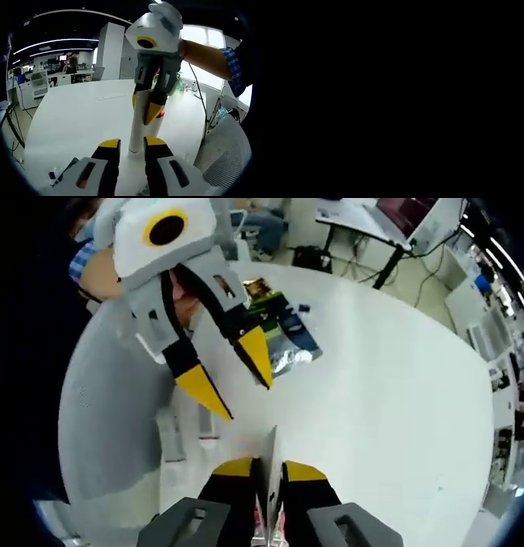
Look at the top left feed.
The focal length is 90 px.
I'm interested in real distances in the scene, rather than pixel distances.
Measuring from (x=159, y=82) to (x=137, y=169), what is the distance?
0.691 feet

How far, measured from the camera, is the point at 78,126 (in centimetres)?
28.0

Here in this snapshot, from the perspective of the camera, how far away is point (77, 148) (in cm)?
18.8

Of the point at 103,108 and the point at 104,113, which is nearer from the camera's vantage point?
the point at 104,113

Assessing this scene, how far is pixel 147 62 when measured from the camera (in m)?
0.14

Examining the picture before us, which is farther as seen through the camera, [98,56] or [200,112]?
[98,56]

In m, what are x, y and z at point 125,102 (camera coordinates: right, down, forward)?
(-0.040, 0.023, 0.549)

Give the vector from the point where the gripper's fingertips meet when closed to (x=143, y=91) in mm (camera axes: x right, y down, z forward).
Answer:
(21, -61, 11)

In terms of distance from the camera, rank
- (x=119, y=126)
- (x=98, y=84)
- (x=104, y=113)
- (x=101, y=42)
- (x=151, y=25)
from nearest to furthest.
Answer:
1. (x=151, y=25)
2. (x=119, y=126)
3. (x=104, y=113)
4. (x=98, y=84)
5. (x=101, y=42)

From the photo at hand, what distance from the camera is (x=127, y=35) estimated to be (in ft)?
0.31

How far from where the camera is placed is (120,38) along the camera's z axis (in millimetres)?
2729

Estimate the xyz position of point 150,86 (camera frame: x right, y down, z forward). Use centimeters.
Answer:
(3.5, -2.3, 16.2)

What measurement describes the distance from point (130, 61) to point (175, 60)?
3.75 metres

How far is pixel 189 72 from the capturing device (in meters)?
2.02

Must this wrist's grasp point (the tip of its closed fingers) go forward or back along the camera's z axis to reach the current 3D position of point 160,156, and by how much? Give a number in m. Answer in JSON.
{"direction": "back", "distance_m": 0.066}

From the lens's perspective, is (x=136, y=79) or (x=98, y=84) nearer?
(x=136, y=79)

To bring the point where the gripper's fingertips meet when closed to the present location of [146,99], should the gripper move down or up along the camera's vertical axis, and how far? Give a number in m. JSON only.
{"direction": "up", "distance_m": 0.048}

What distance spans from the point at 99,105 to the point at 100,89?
0.30m

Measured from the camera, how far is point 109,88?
2.583ft

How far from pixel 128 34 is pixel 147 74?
0.256ft

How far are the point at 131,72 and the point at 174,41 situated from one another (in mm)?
3653

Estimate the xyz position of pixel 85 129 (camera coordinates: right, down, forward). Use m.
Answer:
(-0.174, 0.116, 0.273)

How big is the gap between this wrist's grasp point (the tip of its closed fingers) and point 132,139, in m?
0.07

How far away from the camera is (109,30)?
91.16 inches

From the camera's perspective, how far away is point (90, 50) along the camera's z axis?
4.63 meters

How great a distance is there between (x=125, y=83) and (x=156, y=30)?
100.9 cm

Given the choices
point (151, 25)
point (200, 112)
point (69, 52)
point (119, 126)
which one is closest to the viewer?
point (151, 25)
